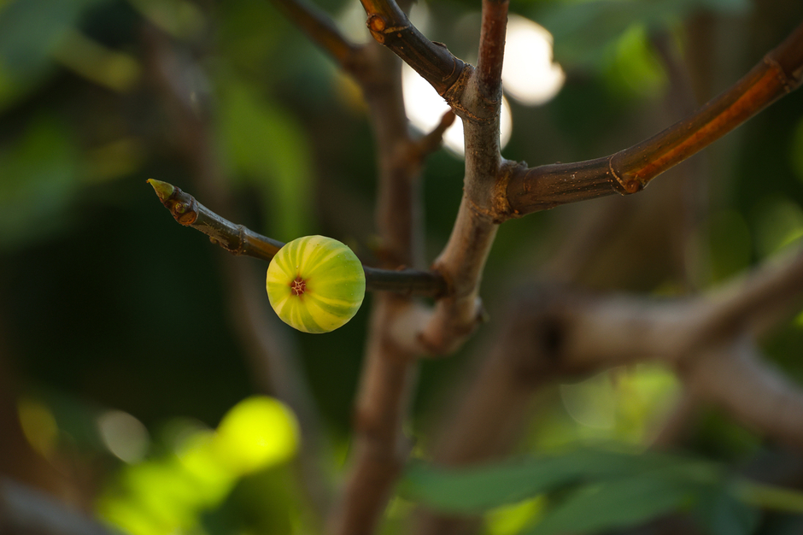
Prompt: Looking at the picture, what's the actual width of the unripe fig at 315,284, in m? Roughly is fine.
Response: about 0.03 metres

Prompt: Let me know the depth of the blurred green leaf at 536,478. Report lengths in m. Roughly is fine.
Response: about 0.46 metres

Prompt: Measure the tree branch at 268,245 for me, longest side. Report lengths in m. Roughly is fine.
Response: about 0.09 metres

